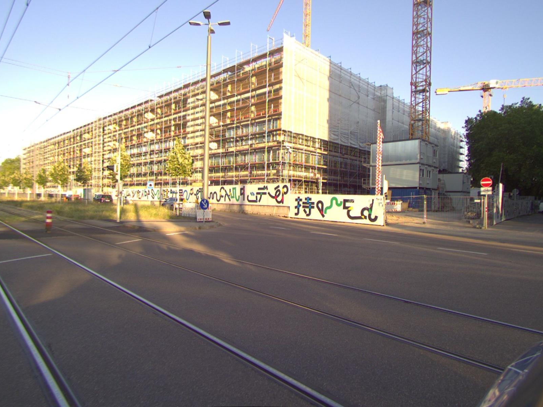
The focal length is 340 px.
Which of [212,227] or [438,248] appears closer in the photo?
[438,248]

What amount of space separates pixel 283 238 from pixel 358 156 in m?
51.5

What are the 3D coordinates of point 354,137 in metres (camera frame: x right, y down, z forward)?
(13.53, -10.45, 56.06)

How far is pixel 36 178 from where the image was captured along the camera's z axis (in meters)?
51.0

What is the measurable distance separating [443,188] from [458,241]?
3522 cm

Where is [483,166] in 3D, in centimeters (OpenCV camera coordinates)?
(4776, -806, 7975)

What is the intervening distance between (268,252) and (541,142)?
76590mm

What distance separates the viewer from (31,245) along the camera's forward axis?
29.5ft

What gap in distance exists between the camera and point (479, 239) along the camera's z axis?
15831 mm

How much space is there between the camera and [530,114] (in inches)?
2739

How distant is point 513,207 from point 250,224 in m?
31.2

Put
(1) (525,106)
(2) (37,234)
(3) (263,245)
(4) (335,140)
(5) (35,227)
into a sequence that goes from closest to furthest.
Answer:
(3) (263,245) < (2) (37,234) < (5) (35,227) < (4) (335,140) < (1) (525,106)

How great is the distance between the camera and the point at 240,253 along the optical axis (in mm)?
8729

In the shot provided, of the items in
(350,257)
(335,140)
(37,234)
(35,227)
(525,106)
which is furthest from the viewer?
(525,106)

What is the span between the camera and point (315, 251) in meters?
9.54

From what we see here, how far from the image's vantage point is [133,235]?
11.8 meters

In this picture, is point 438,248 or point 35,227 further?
point 35,227

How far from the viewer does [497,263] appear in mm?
8906

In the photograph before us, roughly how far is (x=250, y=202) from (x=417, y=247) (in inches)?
960

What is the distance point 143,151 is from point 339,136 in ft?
133

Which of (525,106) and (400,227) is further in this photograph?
(525,106)

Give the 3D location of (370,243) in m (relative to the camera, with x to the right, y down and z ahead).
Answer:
(3.47, 1.37, 12.21)

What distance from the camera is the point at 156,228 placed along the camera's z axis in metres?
13.6
